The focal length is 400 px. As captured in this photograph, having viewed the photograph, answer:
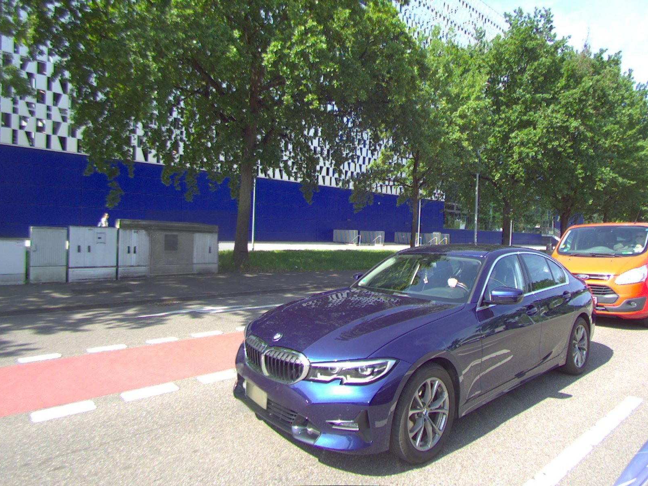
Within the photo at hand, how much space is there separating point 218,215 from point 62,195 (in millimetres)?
9234

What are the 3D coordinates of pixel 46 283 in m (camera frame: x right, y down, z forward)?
(-7.13, 1.01, 10.69)

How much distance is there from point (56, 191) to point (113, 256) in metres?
14.9

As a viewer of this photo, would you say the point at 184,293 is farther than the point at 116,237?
No

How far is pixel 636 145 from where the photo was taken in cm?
2916

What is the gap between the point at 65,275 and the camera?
36.5 feet

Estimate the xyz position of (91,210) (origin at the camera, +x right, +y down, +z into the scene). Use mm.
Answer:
(-13637, -1845, 24200)

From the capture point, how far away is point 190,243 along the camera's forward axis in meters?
13.0

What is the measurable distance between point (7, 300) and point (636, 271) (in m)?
12.1

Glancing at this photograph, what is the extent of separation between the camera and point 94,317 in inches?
301

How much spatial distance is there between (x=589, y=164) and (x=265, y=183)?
21.6m

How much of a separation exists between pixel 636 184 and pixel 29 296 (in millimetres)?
36476

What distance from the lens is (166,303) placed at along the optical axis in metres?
9.42

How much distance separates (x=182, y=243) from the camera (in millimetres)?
12842

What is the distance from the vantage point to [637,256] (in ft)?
22.9

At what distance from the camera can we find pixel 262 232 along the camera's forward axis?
102 ft

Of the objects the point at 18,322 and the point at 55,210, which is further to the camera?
the point at 55,210

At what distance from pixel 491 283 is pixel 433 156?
53.7 feet

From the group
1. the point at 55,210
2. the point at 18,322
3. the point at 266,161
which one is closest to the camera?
the point at 18,322

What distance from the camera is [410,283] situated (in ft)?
16.8

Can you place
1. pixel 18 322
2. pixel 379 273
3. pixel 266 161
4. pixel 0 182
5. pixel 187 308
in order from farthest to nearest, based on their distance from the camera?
pixel 0 182 > pixel 266 161 > pixel 187 308 > pixel 18 322 > pixel 379 273

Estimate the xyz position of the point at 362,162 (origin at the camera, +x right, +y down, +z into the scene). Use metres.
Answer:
(3.63, -7.25, 37.22)

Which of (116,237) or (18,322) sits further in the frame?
(116,237)
